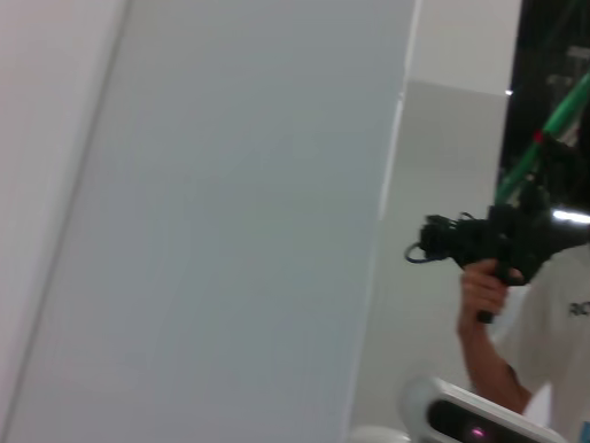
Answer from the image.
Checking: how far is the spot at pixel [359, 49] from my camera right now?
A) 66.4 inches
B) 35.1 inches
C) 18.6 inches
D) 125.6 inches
B)
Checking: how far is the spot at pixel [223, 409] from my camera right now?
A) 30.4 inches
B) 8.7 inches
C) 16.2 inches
A)
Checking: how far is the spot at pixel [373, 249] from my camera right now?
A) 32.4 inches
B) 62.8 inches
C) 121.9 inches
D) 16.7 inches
A)
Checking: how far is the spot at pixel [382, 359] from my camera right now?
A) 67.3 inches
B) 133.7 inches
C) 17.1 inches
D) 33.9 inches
A)
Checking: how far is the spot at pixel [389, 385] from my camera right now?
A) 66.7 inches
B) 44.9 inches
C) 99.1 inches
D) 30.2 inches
A)
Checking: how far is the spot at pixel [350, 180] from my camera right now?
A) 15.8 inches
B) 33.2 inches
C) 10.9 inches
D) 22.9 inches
B)
